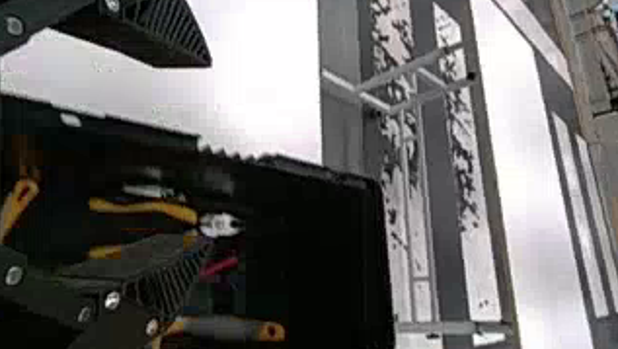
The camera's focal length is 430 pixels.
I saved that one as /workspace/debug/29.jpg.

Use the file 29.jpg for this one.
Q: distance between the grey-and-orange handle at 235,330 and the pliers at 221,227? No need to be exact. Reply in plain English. The direct distance between the grey-and-orange handle at 235,330 and the pliers at 221,227 works out to 10cm.
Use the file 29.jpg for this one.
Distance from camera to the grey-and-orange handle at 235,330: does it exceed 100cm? No
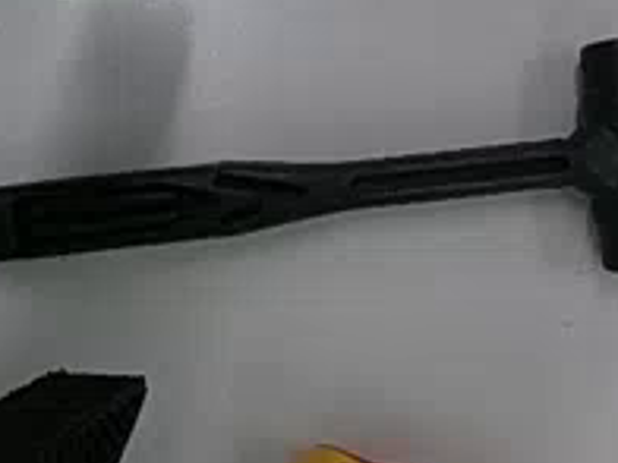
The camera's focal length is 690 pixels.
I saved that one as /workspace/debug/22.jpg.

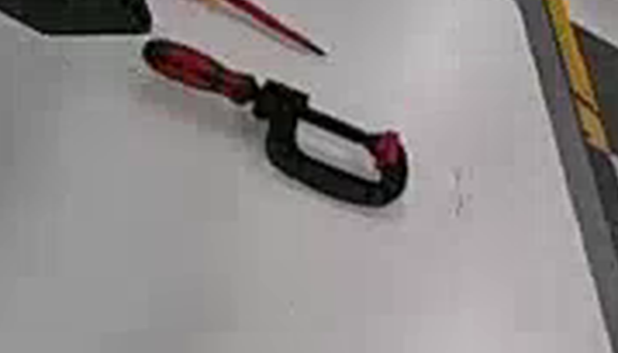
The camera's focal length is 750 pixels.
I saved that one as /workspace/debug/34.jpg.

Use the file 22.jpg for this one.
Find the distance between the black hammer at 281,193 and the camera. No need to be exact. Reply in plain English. The black hammer at 281,193 lies at roughly 19cm from the camera.
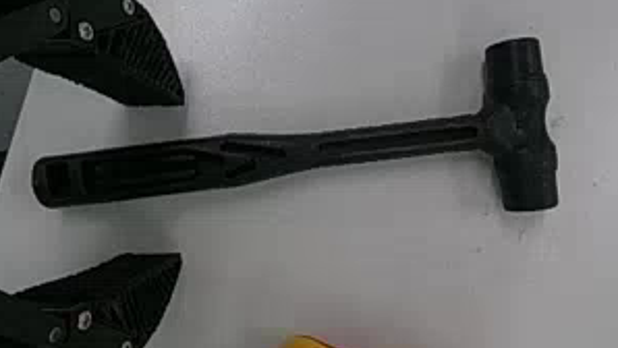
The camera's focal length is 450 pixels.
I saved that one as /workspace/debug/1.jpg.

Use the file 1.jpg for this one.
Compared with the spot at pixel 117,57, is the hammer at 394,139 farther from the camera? Yes
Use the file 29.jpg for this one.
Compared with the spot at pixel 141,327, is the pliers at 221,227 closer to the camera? No
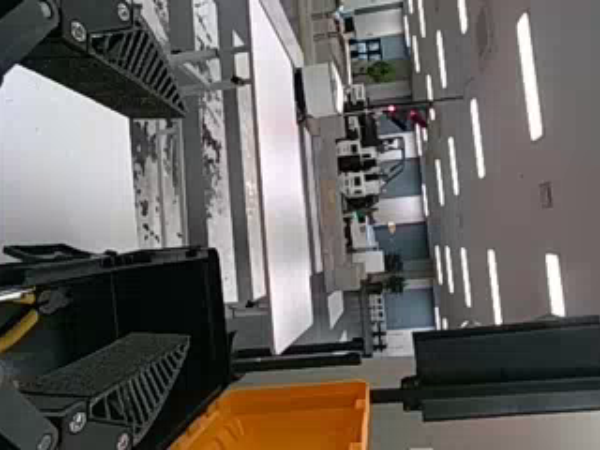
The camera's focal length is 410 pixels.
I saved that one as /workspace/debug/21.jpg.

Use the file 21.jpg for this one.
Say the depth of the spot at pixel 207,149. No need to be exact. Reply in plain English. The estimated depth of the spot at pixel 207,149 from the camera is 265cm.
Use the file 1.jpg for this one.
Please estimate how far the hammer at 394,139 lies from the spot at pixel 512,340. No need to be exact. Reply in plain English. Between the hammer at 394,139 and the spot at pixel 512,340, the distance is 10cm.
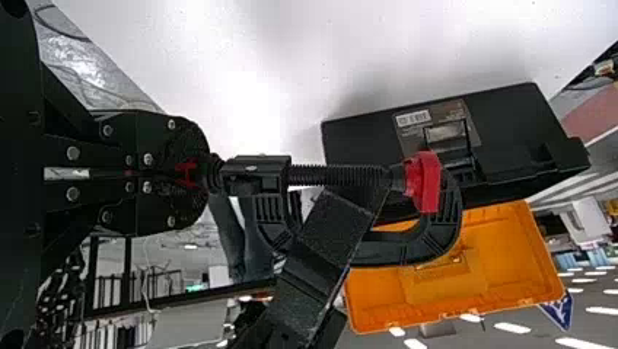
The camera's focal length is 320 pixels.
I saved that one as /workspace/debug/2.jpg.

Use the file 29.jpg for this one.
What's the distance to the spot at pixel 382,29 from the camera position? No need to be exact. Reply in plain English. The distance between the lens and the spot at pixel 382,29 is 226cm.
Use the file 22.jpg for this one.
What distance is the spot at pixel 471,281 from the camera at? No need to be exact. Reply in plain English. The camera sees the spot at pixel 471,281 at a depth of 21cm.
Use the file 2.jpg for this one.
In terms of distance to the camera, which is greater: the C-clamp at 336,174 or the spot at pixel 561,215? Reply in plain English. As for the C-clamp at 336,174 and the spot at pixel 561,215, the farther away is the spot at pixel 561,215.
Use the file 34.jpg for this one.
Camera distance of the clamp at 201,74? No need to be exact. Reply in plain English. The range from the camera to the clamp at 201,74 is 53cm.
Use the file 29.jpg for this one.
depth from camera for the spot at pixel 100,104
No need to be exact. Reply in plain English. The photo places the spot at pixel 100,104 at a depth of 42cm.
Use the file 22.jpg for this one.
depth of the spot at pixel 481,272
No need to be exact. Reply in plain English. From the lens, the spot at pixel 481,272 is about 21cm away.
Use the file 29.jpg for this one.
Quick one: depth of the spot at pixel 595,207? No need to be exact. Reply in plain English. Seen from the camera, the spot at pixel 595,207 lies at a depth of 483cm.
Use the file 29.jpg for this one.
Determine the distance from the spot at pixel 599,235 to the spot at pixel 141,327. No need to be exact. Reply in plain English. Straight-line distance, the spot at pixel 599,235 to the spot at pixel 141,327: 574cm.
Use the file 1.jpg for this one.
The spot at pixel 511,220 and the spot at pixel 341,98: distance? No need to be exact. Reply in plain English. The spot at pixel 511,220 and the spot at pixel 341,98 sit about 9cm from each other.
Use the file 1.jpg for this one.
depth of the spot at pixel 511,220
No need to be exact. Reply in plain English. The camera is separated from the spot at pixel 511,220 by 19cm.
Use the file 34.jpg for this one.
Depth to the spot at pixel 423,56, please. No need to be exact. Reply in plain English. The distance from the camera to the spot at pixel 423,56 comes out to 75cm.
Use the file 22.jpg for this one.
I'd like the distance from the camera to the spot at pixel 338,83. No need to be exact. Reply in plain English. The range from the camera to the spot at pixel 338,83 is 21cm.
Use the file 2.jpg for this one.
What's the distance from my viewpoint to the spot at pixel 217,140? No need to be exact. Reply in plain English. Looking through the camera, the spot at pixel 217,140 is about 49cm away.
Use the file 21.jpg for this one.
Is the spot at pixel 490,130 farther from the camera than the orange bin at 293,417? Yes
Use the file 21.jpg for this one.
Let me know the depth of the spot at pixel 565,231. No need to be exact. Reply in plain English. The spot at pixel 565,231 is at a depth of 342cm.
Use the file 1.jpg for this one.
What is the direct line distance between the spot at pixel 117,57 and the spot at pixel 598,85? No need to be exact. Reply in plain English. From the spot at pixel 117,57 to the spot at pixel 598,85 it is 19cm.
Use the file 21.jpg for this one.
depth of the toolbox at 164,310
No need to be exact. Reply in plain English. From the lens, the toolbox at 164,310 is about 53cm away.
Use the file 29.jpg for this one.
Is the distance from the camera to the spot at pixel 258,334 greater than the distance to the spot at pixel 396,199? No
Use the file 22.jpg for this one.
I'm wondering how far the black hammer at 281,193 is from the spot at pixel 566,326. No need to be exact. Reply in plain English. Taking depth into account, the spot at pixel 566,326 and the black hammer at 281,193 are 10cm apart.
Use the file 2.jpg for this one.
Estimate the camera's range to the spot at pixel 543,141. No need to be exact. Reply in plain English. The photo places the spot at pixel 543,141 at a depth of 43cm.
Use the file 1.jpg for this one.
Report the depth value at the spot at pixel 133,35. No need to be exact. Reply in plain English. Measured from the camera, the spot at pixel 133,35 is 15cm away.
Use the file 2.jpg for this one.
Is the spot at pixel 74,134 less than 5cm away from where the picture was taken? No
